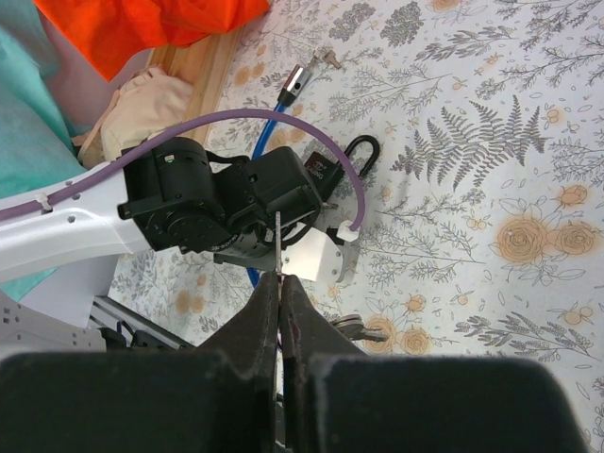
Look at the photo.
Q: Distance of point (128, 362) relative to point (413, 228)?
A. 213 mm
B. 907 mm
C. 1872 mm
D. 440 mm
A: D.
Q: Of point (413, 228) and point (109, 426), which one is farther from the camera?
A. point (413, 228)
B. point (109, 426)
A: A.
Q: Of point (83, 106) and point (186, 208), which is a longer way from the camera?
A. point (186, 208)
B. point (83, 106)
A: B.
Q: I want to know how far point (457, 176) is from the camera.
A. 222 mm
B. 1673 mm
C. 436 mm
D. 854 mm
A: C.
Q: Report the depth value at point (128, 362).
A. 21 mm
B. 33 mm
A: B.
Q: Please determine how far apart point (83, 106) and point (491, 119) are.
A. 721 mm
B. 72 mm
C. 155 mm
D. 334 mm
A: A.
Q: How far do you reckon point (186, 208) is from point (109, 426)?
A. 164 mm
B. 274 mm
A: B.
